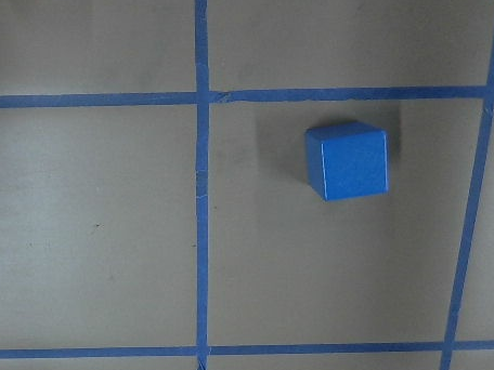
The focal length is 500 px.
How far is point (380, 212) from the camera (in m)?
0.45
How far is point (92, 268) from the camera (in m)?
0.46
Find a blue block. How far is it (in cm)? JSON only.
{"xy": [345, 154], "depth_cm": 37.7}
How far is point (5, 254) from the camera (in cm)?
45.6
